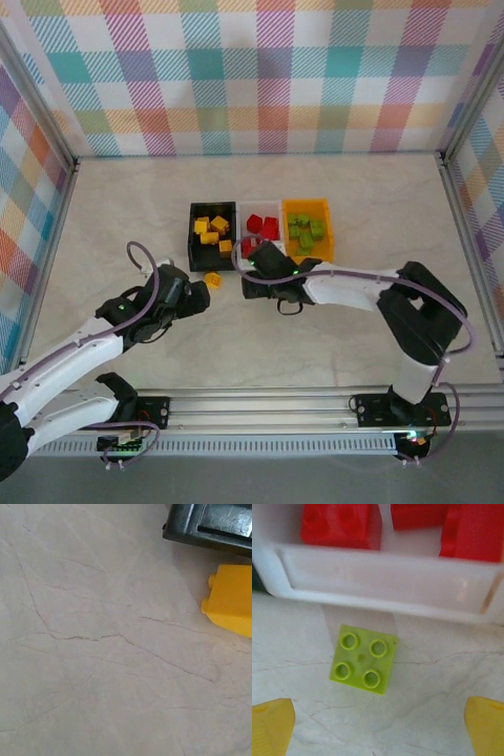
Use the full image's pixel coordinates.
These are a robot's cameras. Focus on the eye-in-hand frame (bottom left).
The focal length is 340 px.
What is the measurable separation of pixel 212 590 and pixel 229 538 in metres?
0.030

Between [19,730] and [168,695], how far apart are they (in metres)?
0.078

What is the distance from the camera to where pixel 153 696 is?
7.28 inches

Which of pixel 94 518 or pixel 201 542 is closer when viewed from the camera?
pixel 201 542

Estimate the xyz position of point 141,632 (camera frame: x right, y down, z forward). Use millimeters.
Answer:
(9, 1, 190)

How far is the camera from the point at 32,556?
0.189 metres

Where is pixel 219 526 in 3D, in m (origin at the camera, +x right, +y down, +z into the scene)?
(0.048, -0.053, 0.170)

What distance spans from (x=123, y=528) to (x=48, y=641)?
7.8 cm

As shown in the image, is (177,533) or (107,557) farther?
(107,557)

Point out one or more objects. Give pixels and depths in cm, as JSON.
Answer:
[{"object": "loose yellow lego", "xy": [241, 599], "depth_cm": 17.7}]

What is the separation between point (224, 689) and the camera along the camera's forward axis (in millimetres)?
192

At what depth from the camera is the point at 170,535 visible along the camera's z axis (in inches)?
6.80

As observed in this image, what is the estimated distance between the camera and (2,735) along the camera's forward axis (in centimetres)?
17.0

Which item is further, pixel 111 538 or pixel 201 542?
pixel 111 538

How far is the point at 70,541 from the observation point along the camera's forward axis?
194mm

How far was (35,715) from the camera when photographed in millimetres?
174

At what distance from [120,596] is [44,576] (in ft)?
0.136

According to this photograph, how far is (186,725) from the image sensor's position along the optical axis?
0.185 meters
